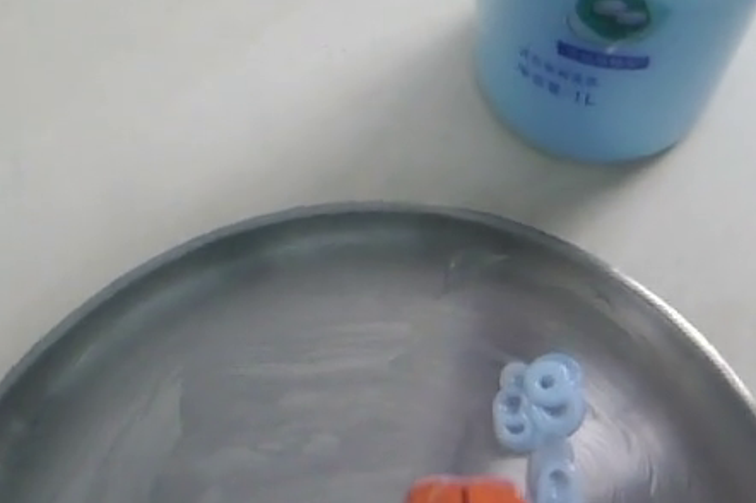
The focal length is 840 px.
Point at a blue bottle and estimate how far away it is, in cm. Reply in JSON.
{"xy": [604, 47], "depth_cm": 22.6}
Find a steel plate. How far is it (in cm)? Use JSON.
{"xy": [189, 469], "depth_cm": 25.6}
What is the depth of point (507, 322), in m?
0.27
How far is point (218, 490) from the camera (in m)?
0.26
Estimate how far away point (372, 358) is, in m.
0.27
